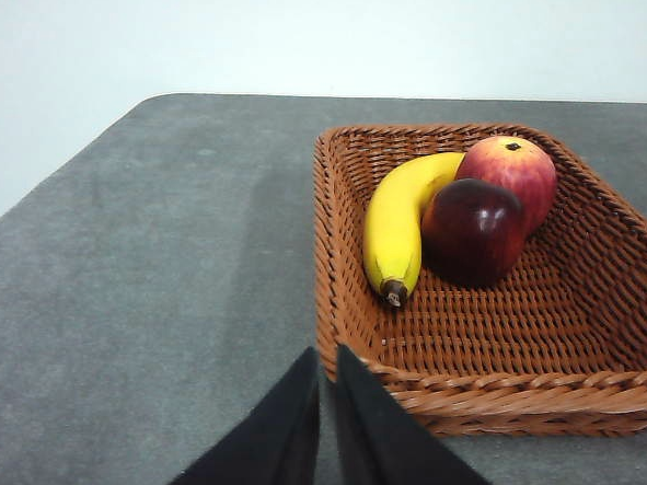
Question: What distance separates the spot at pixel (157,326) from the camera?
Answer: 0.313 meters

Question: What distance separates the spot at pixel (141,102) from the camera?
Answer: 0.708 meters

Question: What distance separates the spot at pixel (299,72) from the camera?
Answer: 0.712 meters

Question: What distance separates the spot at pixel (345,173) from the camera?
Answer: 0.415 meters

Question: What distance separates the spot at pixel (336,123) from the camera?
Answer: 0.639 meters

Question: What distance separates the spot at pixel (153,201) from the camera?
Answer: 0.452 meters

